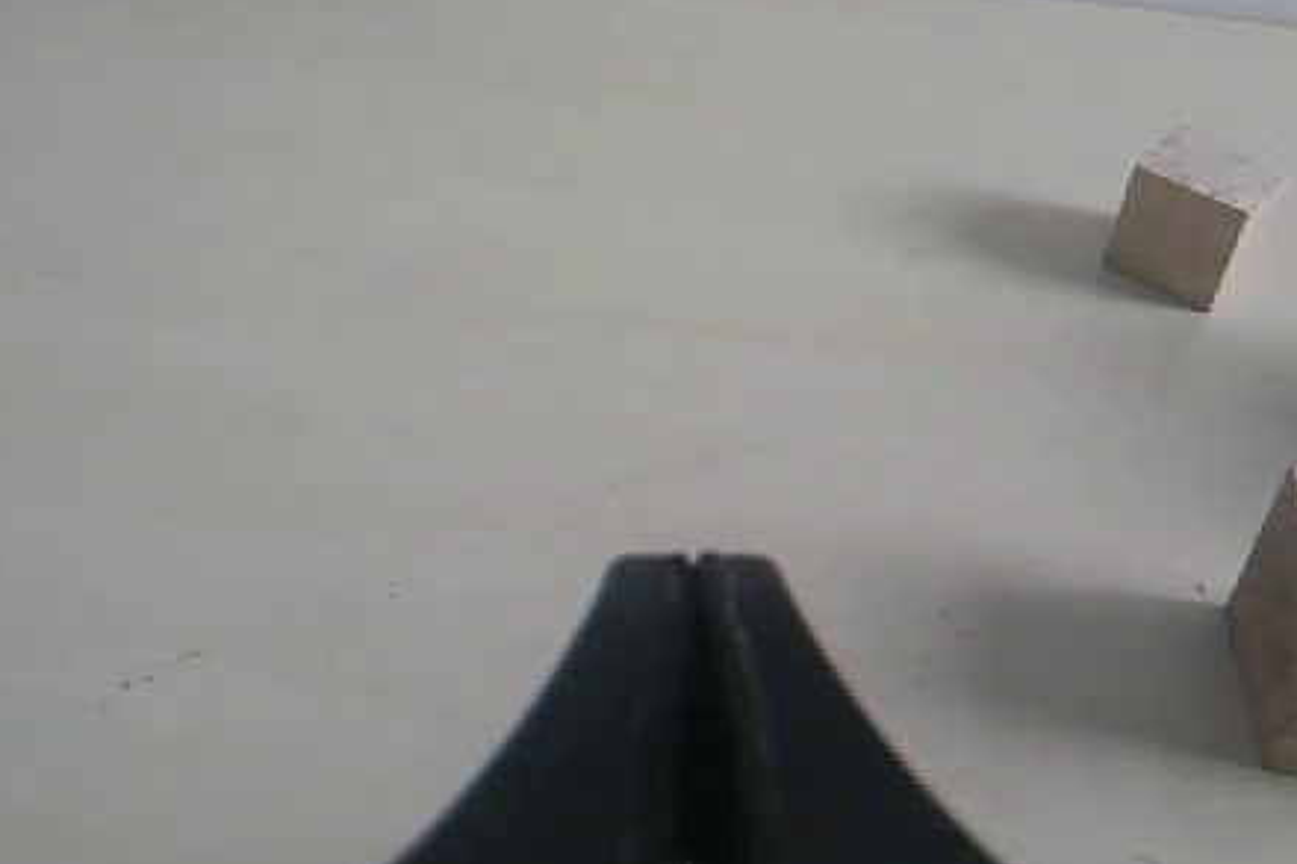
If the small pale wooden cube seen at column 1198, row 196 swapped spots with whatever lies at the centre of the frame, would the centre item head left or right?
1: right
2: left
-> 1
Would the small pale wooden cube seen at column 1198, row 196 sit on the left once the photo is rotated through 180 degrees?
1: yes
2: no
-> 1
